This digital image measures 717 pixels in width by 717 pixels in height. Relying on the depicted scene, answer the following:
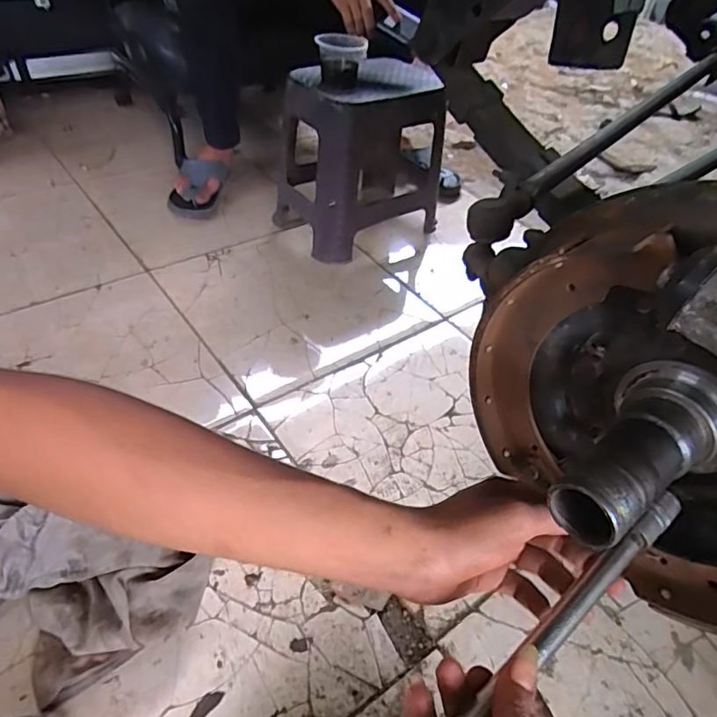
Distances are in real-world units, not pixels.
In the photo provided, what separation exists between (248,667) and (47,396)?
40.8 cm

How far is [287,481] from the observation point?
1.016ft

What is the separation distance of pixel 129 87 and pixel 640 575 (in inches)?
62.45

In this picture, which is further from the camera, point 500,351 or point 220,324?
point 220,324

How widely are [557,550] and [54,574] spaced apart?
0.474 metres

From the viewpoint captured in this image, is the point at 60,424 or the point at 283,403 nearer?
the point at 60,424

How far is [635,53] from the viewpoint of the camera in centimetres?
203.9

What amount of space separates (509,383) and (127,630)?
0.434 m

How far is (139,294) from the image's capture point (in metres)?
0.972

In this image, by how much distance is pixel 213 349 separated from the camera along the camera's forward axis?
2.927ft

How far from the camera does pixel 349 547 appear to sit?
306mm

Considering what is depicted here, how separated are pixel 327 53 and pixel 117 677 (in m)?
0.927

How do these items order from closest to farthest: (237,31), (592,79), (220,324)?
(220,324), (237,31), (592,79)

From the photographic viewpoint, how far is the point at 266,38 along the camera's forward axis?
116.4 centimetres

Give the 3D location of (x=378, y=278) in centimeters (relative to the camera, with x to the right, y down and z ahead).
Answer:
(3.8, -15.6, 103.9)

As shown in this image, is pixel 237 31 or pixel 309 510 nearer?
pixel 309 510

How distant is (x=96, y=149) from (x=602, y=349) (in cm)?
149.4

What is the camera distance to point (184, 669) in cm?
53.9

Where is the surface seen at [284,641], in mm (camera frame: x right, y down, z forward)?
(-82, 312, 573)

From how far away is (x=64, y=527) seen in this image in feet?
1.705

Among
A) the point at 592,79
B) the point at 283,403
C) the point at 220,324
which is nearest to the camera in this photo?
the point at 283,403

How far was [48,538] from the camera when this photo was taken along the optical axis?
0.519 metres

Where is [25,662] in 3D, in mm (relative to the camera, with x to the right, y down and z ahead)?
(-337, 308, 524)
